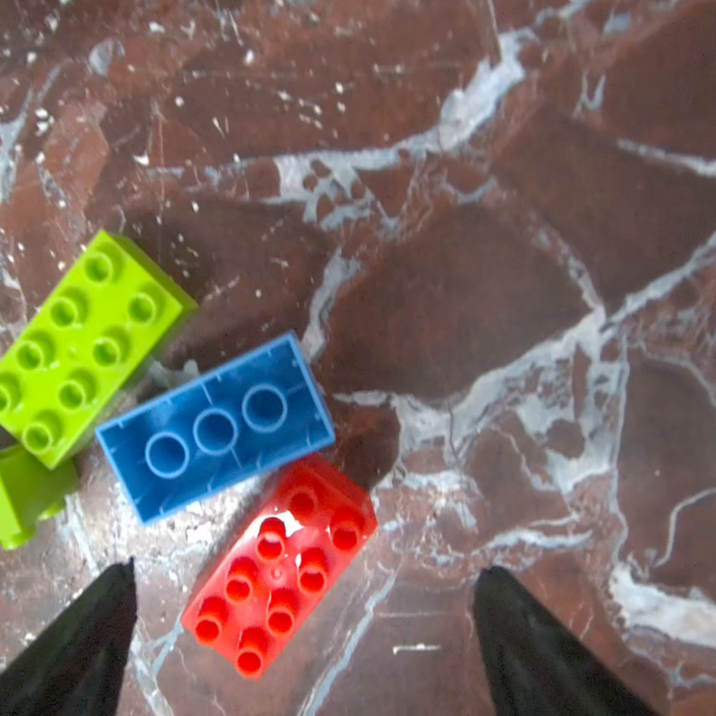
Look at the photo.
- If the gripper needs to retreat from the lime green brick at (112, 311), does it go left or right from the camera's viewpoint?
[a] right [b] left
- a
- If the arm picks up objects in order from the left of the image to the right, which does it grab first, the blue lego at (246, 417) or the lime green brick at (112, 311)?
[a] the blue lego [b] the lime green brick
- b
